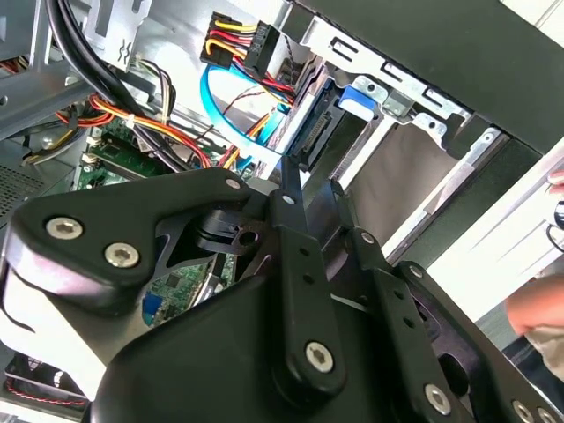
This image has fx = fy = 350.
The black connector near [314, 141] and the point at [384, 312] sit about 11 cm from each other.
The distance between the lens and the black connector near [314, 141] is 18 cm.
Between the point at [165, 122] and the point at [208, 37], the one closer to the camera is the point at [208, 37].
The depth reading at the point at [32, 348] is 7 cm.
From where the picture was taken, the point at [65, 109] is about 28 cm away.
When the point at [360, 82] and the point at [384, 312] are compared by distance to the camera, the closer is the point at [384, 312].
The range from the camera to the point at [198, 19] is 29 cm.
